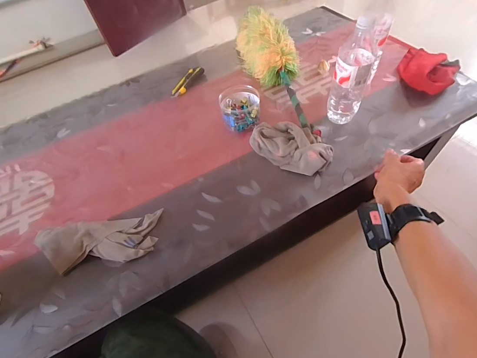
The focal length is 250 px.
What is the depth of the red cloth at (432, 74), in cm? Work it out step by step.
Opposite edges: (401, 59), (454, 81)
Actual span ≈ 15.4 cm
Apparent span = sqrt((454 - 401)^2 + (81 - 59)^2) = 57 px
Depth = focal length * actual span / apparent span = 250 * 15.4 / 57 = 67.5 cm
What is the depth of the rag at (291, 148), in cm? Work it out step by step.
Opposite edges: (252, 132), (331, 161)
Actual span ≈ 18.7 cm
Apparent span = sqrt((331 - 252)^2 + (161 - 132)^2) = 84 px
Depth = focal length * actual span / apparent span = 250 * 18.7 / 84 = 55.7 cm
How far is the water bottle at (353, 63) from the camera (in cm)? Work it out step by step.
Opposite edges: (366, 16), (339, 124)
Actual span ≈ 23.4 cm
Apparent span = sqrt((366 - 339)^2 + (124 - 16)^2) = 111 px
Depth = focal length * actual span / apparent span = 250 * 23.4 / 111 = 52.7 cm
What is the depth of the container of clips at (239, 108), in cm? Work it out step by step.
Opposite edges: (239, 85), (239, 132)
Actual span ≈ 11.9 cm
Apparent span = 132 - 85 = 47 px
Depth = focal length * actual span / apparent span = 250 * 11.9 / 47 = 63.3 cm
